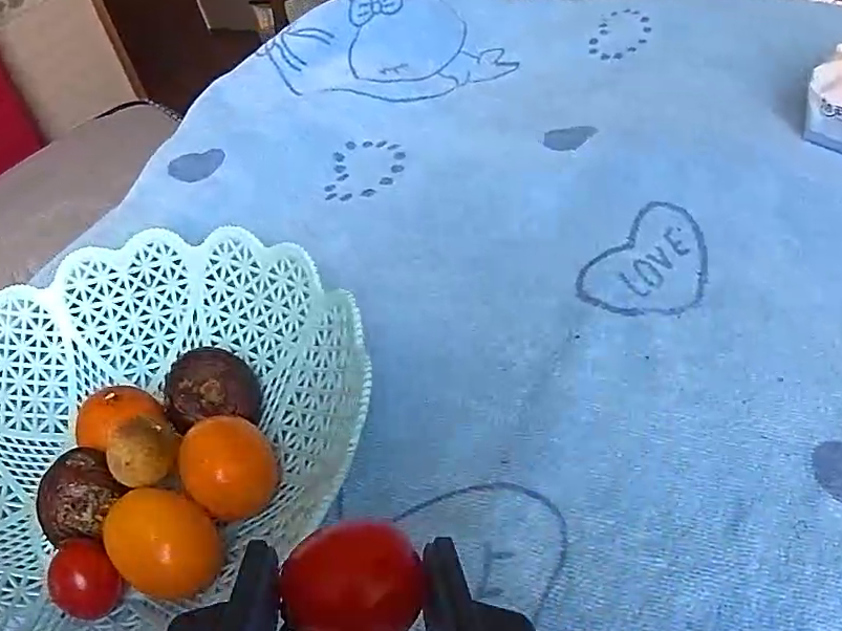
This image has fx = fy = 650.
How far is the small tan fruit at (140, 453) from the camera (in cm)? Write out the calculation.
Real size ~ 2.6 cm
Endpoints: (134, 486), (148, 416)
Size in pixels = sqrt((148 - 134)**2 + (486 - 416)**2) = 71 px
Depth = focal length * real size / size in pixels = 650 * 2.6 / 71 = 23.8 cm
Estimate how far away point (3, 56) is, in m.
2.791
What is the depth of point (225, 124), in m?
0.393
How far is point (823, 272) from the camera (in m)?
0.227
